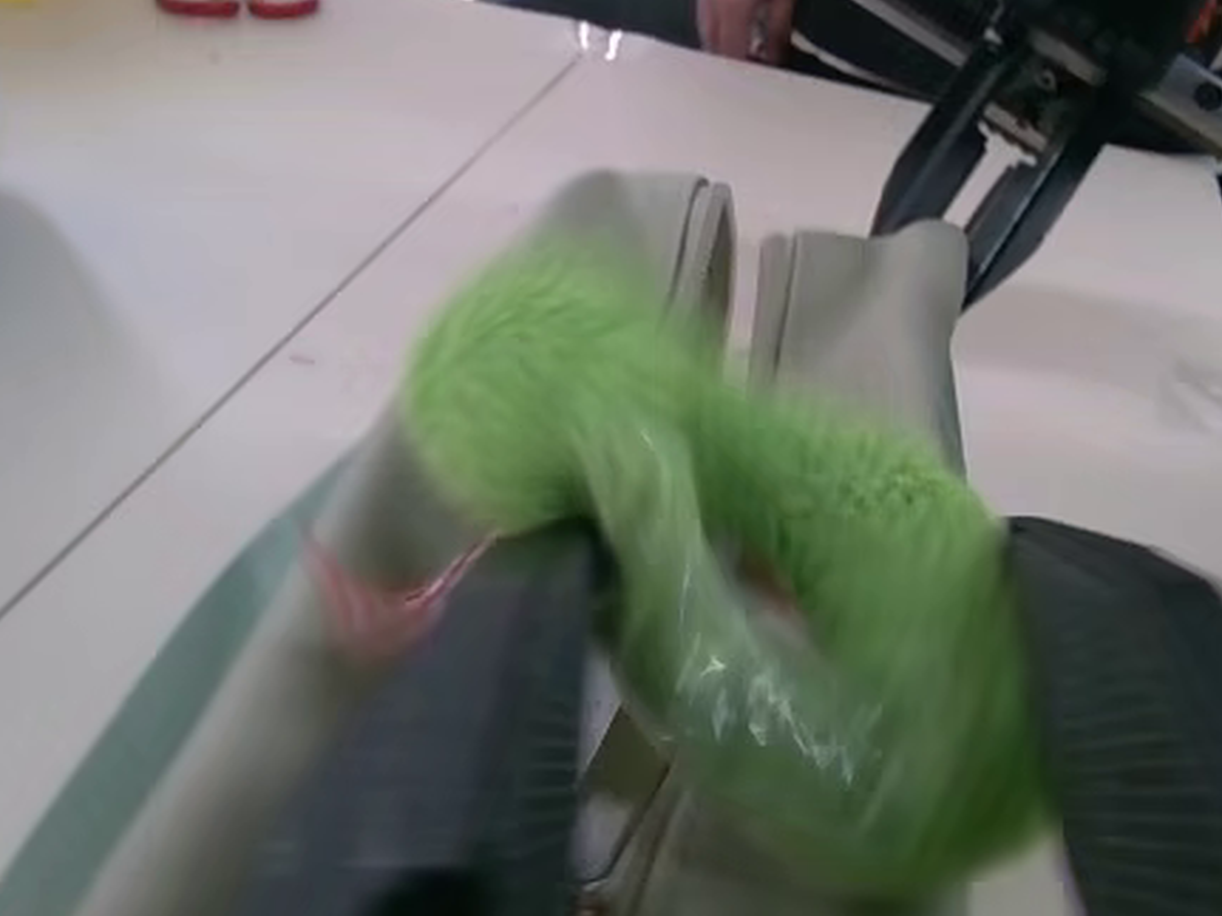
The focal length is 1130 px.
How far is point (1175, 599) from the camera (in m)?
0.08
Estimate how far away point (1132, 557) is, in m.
0.09
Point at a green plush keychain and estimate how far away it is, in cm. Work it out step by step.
Location: (860, 735)
Endpoints: (508, 256), (1010, 849)
Size in the image = sqrt((1010 - 508)**2 + (849 - 256)**2) = 777 px
Actual size ~ 7.0 cm
Depth = focal length * actual size / size in the image = 1130 * 7.0 / 777 = 10.2 cm
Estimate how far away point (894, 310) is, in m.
0.16
